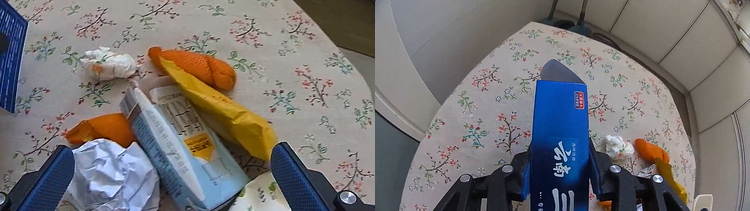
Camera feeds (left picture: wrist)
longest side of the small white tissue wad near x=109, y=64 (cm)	5.7
